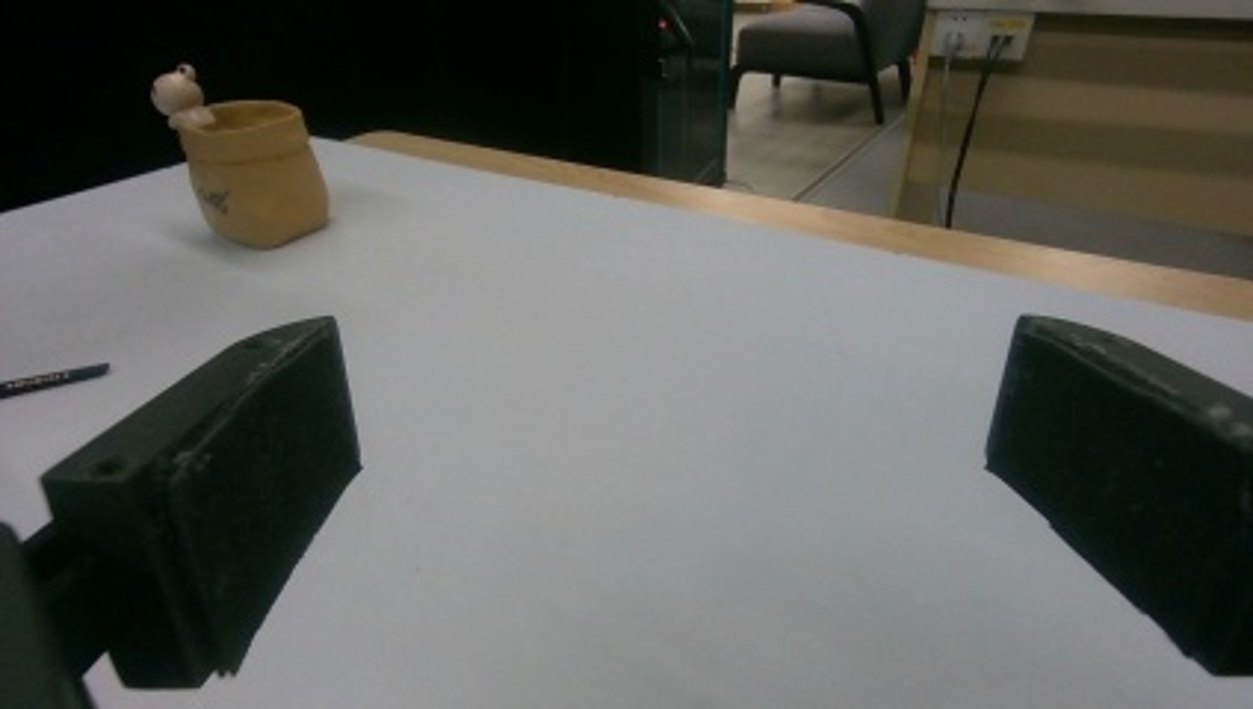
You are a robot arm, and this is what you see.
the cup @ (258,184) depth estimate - 40 centimetres.
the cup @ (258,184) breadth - 7 centimetres.
